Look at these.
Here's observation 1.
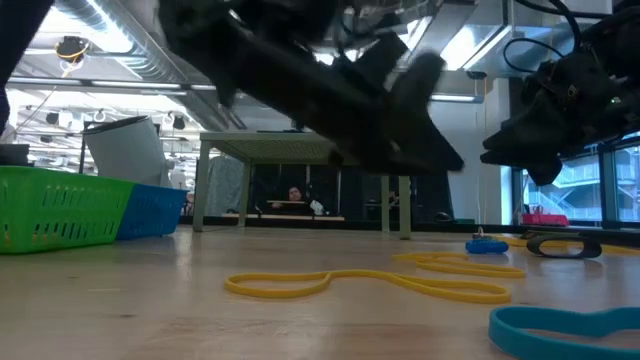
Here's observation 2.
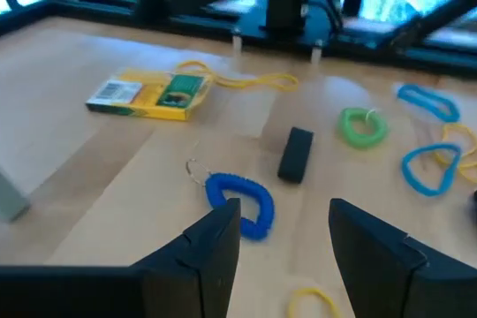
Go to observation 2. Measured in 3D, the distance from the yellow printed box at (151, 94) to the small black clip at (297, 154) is 16.0 centimeters.
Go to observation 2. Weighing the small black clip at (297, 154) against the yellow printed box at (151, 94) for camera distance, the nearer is the small black clip.
